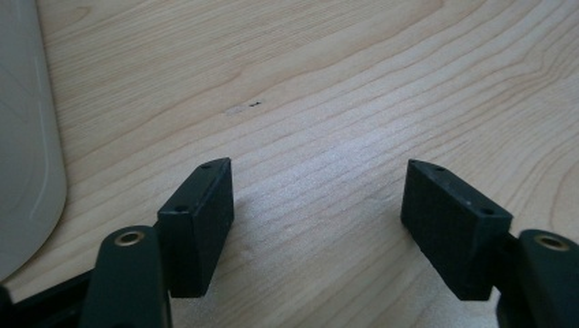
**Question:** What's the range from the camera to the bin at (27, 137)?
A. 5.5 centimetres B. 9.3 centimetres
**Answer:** B.

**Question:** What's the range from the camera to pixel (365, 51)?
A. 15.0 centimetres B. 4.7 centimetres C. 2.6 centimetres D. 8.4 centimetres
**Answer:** A.

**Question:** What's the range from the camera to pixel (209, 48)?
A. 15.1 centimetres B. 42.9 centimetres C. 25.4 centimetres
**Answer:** A.

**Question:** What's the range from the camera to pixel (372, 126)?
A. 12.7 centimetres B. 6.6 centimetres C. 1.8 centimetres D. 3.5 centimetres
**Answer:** A.

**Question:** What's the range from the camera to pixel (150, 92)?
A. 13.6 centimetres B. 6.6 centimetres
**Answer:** A.

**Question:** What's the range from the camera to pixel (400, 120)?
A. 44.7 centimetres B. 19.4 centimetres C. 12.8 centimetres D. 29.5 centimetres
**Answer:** C.

